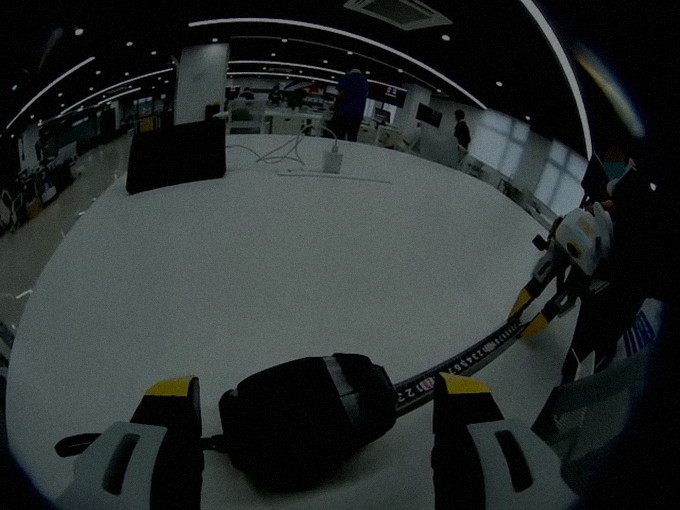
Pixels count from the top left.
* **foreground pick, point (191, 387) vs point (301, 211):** point (191, 387)
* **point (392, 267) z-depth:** 0.275 metres
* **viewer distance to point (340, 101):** 2.356 metres
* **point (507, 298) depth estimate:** 0.276 metres
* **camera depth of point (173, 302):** 0.173 metres
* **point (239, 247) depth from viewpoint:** 0.250 metres
